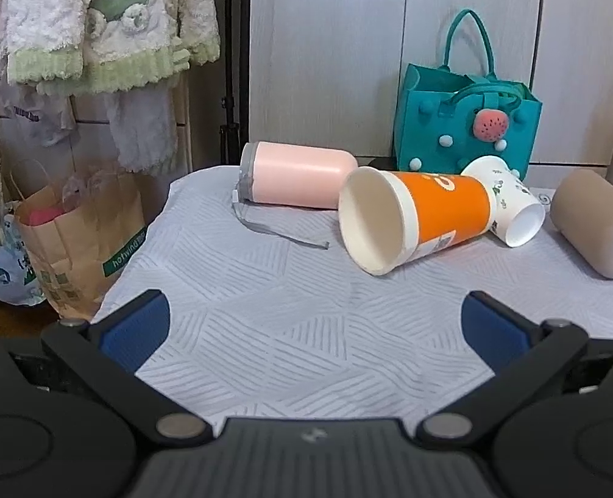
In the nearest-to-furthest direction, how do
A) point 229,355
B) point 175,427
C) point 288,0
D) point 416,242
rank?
1. point 175,427
2. point 229,355
3. point 416,242
4. point 288,0

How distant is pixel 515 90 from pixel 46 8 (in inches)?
32.23

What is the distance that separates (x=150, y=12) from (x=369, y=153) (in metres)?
0.64

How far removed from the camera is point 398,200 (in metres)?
0.34

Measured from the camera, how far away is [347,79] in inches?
39.35

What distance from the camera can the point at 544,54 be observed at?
0.97 m

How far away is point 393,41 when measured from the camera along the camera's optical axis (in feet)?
3.12

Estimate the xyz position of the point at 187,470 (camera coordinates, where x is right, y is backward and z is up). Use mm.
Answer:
(-16, -54, -30)

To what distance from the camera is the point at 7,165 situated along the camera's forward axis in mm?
1222

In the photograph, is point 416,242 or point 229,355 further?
point 416,242

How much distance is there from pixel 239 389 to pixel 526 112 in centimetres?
83.5

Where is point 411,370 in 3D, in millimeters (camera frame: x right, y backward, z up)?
(69, -291, -83)

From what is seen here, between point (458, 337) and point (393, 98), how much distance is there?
83.1 centimetres

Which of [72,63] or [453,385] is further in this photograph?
[72,63]

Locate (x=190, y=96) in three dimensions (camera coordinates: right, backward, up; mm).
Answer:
(-314, -1142, 402)

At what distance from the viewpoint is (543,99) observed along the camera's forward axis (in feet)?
3.40

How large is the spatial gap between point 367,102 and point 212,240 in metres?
0.74

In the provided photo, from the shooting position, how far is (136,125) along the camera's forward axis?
1.00m

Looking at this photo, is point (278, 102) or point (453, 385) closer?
point (453, 385)

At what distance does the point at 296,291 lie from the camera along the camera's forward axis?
1.182ft

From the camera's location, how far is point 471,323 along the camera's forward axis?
0.13 meters

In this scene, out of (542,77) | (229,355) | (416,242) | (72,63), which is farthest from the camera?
(542,77)

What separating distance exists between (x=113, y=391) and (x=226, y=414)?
0.20m
